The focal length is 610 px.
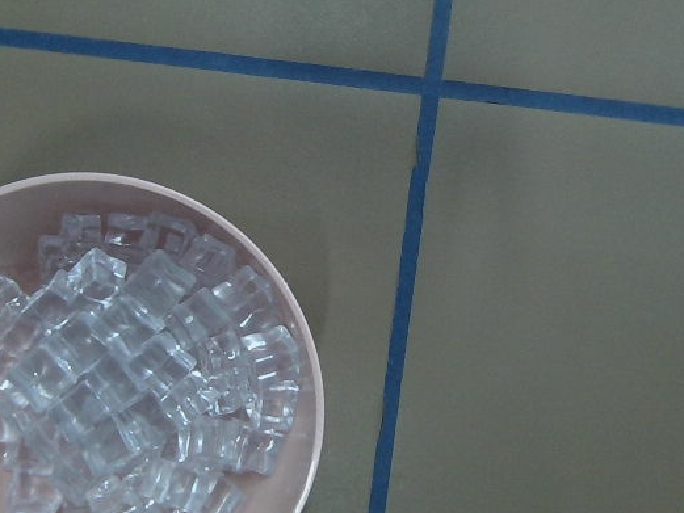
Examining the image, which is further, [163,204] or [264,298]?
[264,298]

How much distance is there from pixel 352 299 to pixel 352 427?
0.07 m

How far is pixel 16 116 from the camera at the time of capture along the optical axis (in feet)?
1.12

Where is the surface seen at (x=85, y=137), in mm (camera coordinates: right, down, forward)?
(-146, -68, 344)

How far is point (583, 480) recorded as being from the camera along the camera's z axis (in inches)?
14.25

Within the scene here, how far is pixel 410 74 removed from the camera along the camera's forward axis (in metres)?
0.35

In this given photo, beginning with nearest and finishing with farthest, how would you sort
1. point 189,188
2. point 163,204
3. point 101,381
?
point 163,204 → point 101,381 → point 189,188

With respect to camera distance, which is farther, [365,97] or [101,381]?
[365,97]

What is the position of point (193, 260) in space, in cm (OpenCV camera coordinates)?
(-7.3, 0.2, 29.6)

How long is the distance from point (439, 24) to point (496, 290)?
15.6 centimetres

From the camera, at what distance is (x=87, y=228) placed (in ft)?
0.98

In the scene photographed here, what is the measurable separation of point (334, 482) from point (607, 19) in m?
0.31

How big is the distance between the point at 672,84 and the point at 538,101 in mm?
77

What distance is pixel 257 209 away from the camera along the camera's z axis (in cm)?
34.9

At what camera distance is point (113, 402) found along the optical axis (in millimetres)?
294

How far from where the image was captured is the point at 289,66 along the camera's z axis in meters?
0.35

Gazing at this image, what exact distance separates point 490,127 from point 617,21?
0.09 metres

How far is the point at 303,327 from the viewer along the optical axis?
0.26 metres

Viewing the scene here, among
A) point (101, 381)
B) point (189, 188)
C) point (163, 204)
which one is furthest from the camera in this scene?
point (189, 188)

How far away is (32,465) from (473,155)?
0.29m

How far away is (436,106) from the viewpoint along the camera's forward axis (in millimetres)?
351

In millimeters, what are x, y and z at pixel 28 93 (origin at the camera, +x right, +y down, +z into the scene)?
(-179, -93, 342)

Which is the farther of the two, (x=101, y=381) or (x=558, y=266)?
(x=558, y=266)
